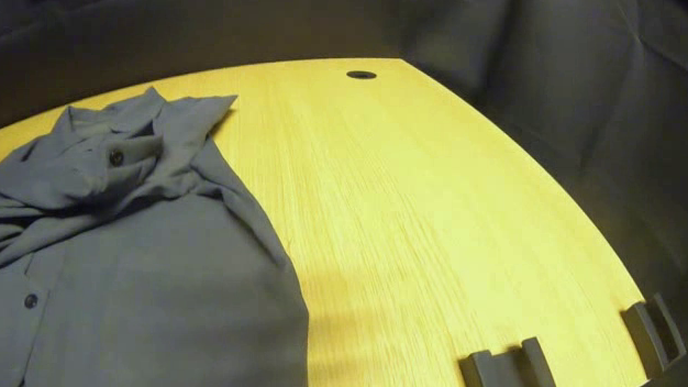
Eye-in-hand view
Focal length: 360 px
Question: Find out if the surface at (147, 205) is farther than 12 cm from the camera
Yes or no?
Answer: Yes.

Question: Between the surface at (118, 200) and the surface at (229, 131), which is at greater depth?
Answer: surface at (229, 131)

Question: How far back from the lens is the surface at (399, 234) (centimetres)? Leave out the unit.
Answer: 27.8

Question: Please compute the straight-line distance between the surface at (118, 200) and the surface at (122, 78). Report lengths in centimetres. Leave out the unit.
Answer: 53.2

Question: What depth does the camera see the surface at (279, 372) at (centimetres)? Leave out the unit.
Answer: 17.3

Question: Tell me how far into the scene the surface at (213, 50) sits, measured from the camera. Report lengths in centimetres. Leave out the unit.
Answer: 63.8

